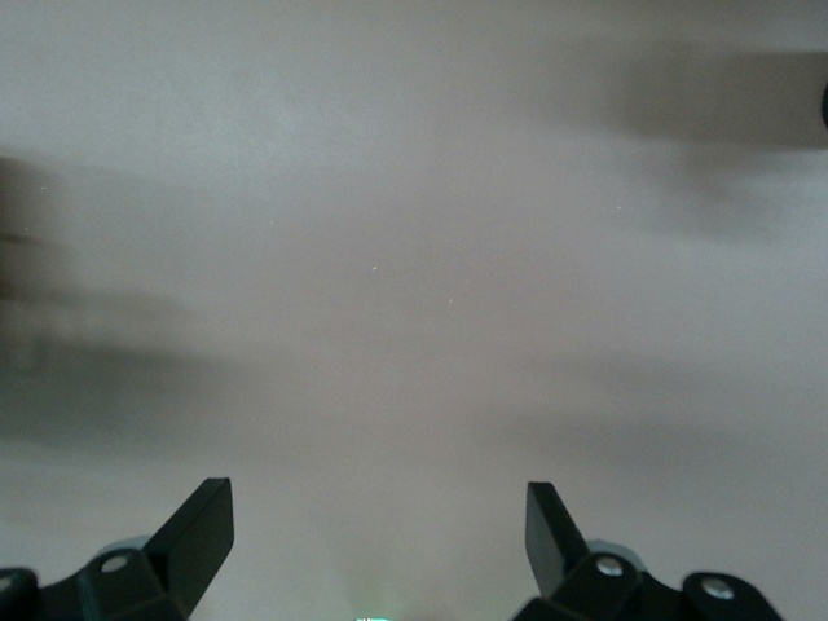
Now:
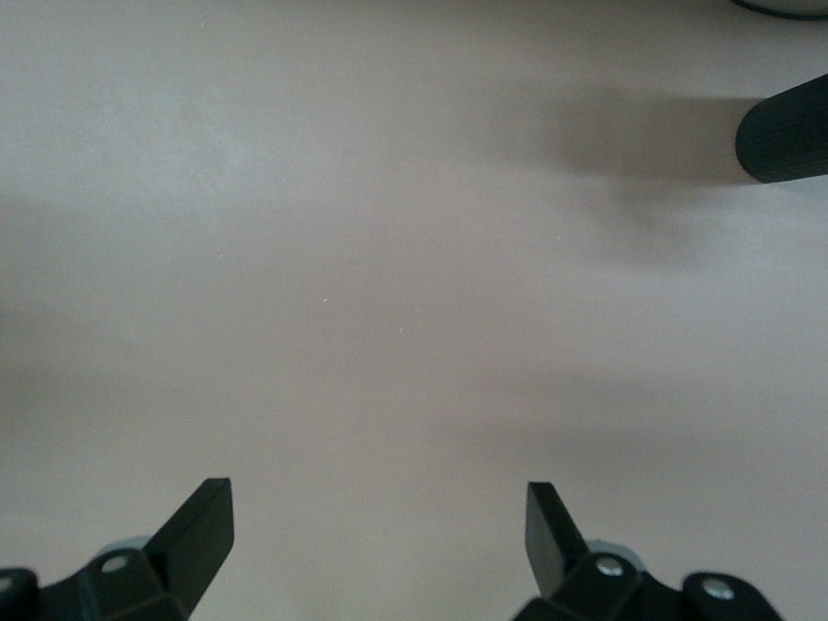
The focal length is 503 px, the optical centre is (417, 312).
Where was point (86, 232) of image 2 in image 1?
[140, 198]
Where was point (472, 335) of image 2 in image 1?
[525, 307]
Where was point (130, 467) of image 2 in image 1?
[183, 430]
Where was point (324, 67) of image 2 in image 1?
[377, 26]
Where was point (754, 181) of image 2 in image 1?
out of view
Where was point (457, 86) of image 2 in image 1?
[517, 44]
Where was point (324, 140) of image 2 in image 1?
[376, 103]
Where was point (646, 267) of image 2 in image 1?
[713, 238]
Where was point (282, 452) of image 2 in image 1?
[330, 420]
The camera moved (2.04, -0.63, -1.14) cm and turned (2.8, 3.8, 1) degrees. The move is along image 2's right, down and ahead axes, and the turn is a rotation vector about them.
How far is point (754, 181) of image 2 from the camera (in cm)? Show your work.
Match in image 1: out of view, so can't triangulate
Depth ≈ 58.3 cm
